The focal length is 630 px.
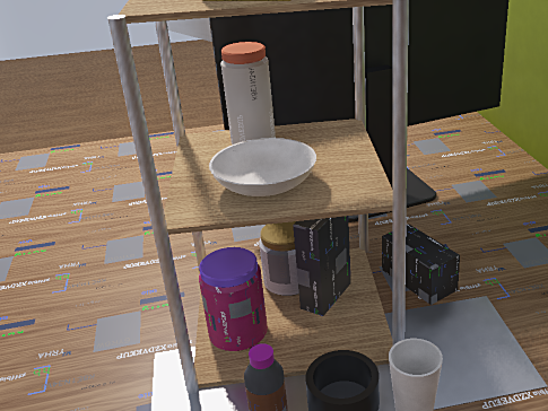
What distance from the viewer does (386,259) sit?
107.1 cm

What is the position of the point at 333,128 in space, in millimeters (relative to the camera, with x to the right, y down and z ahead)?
(95, -122, 995)

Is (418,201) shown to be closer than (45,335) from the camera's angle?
No

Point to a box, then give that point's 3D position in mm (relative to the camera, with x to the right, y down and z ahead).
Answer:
(322, 262), at (73, 85, 950)

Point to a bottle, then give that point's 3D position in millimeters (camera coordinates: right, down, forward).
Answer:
[266,391], at (-9, 226, 784)

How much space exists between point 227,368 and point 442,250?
0.38 meters

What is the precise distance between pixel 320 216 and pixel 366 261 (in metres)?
0.36

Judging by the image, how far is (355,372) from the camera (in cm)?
86.8

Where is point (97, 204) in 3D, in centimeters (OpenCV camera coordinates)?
(-37.3, -0.2, 139.8)

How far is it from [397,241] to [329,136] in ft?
0.81

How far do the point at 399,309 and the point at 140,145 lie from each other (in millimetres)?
398

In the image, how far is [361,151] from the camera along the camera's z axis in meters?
0.91

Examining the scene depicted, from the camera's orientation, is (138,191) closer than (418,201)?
No

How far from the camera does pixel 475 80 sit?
1.28 m

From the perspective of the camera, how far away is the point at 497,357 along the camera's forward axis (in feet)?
2.92

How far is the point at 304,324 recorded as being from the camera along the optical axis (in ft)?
3.22

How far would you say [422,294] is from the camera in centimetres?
101.4

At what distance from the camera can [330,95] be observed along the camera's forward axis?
1.19 metres
